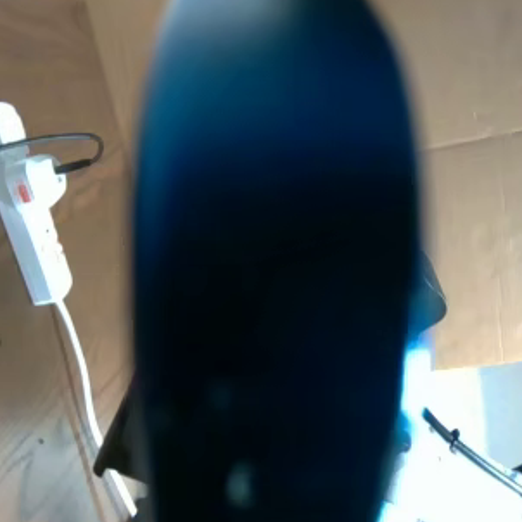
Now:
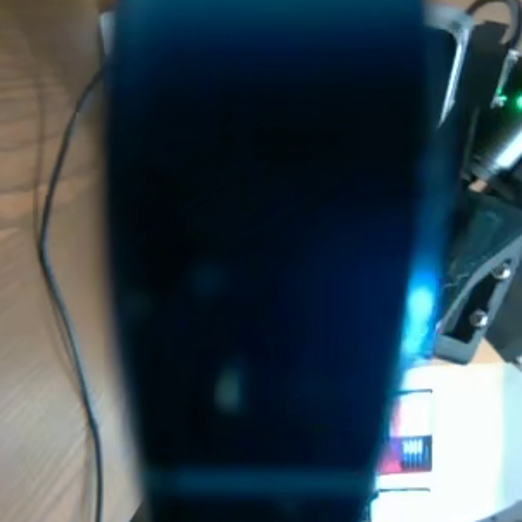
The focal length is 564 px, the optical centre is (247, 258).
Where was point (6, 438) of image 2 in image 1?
out of view
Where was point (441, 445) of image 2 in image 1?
hidden
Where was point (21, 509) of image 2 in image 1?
out of view
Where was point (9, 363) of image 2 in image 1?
out of view
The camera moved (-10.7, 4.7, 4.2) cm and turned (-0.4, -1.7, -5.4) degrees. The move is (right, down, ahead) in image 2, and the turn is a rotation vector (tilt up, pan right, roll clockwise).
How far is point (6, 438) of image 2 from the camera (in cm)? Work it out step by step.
Same point in image 1: out of view, so can't triangulate
Depth by eye ≈ 31.3 cm
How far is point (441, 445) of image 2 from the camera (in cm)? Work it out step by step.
Same point in image 1: hidden, so can't triangulate
Depth by eye ≈ 298.2 cm
